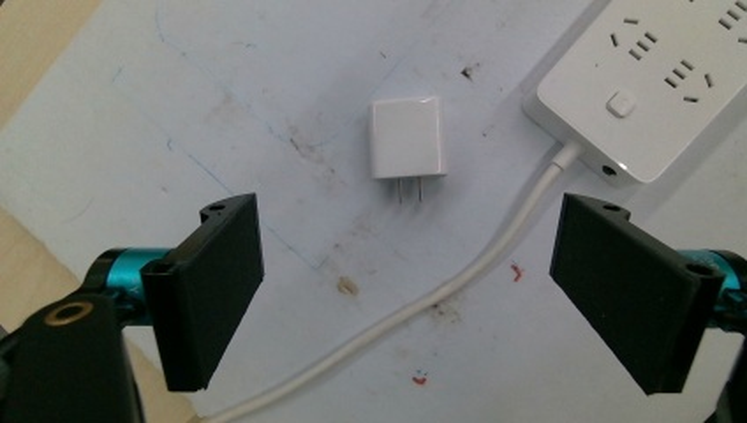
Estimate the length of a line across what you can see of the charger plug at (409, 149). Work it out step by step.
True size ≈ 4.3 cm
Opposite edges: (371, 154), (441, 146)
Size in pixels = √((441 − 371)² + (154 − 146)²) = 70 px
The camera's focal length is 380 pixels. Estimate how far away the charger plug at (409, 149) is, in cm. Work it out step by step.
Distance from the camera = focal length × true size ÷ size in pixels = 380 × 4.3 ÷ 70 = 23.3 cm
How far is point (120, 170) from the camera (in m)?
0.281
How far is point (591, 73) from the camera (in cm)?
21.9
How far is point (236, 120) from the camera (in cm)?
27.2
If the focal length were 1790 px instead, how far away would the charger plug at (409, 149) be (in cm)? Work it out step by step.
Distance from the camera = focal length × true size ÷ size in pixels = 1790 × 4.3 ÷ 70 = 110.0 cm
